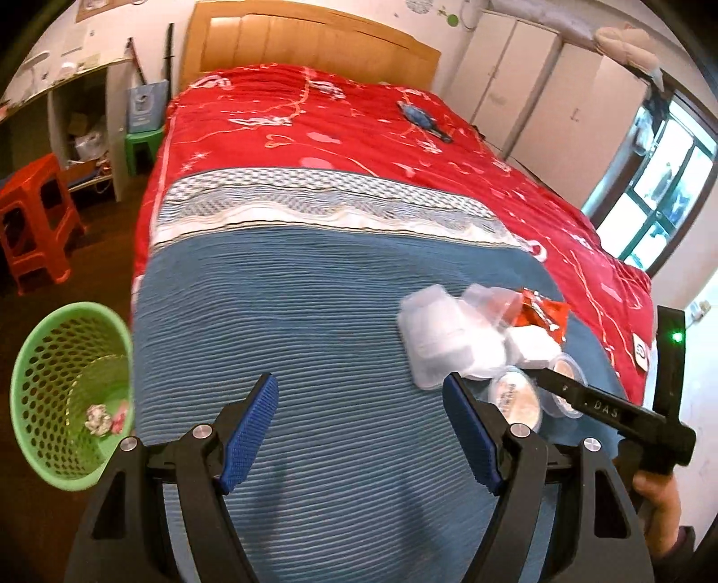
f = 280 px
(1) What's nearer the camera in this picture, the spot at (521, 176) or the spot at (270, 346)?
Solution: the spot at (270, 346)
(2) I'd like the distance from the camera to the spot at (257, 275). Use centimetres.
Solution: about 25.6 centimeters
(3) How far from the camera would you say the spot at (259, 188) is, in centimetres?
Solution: about 35.5 centimeters
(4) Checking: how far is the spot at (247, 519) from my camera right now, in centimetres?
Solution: about 12.2 centimeters
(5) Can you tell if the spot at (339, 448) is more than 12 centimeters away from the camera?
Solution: yep
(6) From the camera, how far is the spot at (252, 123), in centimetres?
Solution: about 56.9 centimeters
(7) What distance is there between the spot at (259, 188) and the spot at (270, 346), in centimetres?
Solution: about 25.9 centimeters
